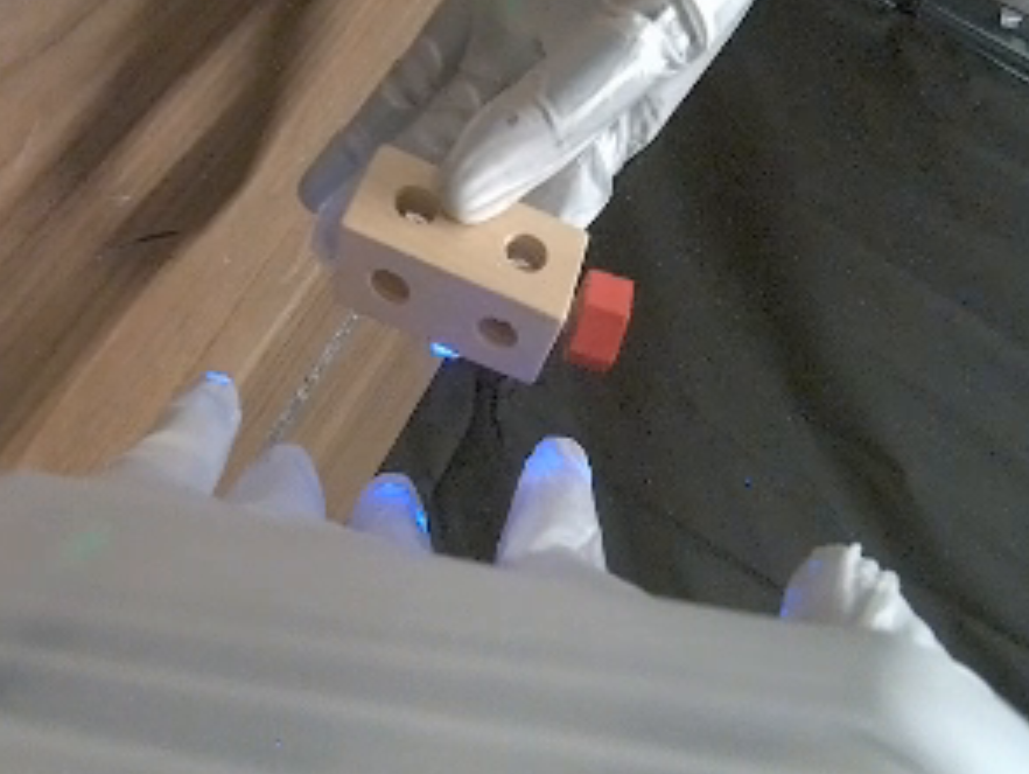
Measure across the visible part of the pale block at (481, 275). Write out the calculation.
Physical size ~ 6.6 cm
Edge pixels: (338, 214), (570, 313)
Size in pixels = sqrt((570 - 338)**2 + (313 - 214)**2) = 252 px
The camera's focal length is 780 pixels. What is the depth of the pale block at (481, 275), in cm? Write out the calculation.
Depth = focal length * physical size / size in pixels = 780 * 6.6 / 252 = 20.4 cm
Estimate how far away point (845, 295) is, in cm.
83.1
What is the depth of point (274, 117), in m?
0.30
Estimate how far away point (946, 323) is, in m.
0.83
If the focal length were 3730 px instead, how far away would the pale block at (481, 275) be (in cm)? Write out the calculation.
Depth = focal length * physical size / size in pixels = 3730 * 6.6 / 252 = 97.7 cm
